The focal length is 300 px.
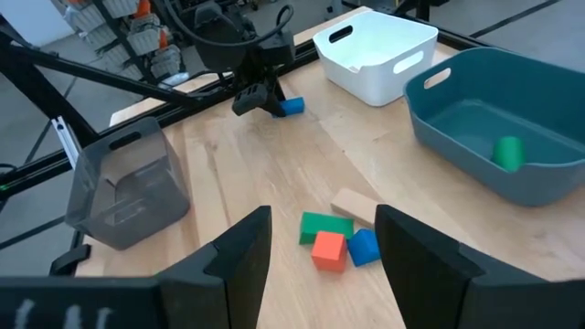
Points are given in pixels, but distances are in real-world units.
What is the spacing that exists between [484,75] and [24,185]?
0.865 m

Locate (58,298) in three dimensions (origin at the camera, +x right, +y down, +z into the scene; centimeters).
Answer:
(-2.8, 1.6, 3.5)

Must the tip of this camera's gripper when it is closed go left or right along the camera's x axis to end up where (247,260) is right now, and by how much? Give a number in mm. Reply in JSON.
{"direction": "left", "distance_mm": 22}

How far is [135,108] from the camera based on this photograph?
740 mm

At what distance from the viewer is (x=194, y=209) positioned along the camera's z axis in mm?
438

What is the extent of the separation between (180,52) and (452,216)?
326.8 cm

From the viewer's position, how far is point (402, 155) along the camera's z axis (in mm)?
399

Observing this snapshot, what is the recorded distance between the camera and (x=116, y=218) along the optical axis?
37.7 centimetres

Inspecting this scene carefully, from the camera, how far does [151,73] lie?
104.38 inches

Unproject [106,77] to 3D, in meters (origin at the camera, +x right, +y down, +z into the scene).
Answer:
(-0.349, -0.165, 0.546)

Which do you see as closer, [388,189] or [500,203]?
[500,203]

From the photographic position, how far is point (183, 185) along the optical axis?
451 millimetres

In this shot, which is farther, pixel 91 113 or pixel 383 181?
pixel 91 113

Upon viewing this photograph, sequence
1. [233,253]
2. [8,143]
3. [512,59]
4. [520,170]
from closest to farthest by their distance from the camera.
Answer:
1. [233,253]
2. [520,170]
3. [512,59]
4. [8,143]

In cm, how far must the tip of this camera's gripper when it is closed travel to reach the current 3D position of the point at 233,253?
4.8

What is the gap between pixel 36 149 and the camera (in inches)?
101.13

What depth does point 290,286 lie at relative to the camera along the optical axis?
31.6 centimetres

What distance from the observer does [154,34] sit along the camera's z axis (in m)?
2.529

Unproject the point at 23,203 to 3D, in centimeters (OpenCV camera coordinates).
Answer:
(-202.7, 28.2, 219.2)

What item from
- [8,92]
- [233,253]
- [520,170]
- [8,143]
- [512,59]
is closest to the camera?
[233,253]

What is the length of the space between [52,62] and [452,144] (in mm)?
636

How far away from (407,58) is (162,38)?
2840 millimetres

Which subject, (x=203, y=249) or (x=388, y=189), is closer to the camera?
(x=203, y=249)

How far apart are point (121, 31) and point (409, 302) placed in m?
2.875

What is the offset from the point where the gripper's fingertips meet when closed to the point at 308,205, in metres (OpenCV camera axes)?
(0.008, 0.033, 0.277)

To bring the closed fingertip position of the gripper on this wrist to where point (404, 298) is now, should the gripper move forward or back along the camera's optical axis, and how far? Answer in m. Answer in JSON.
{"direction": "back", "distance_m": 0.026}

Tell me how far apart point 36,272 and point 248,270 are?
7.191 ft
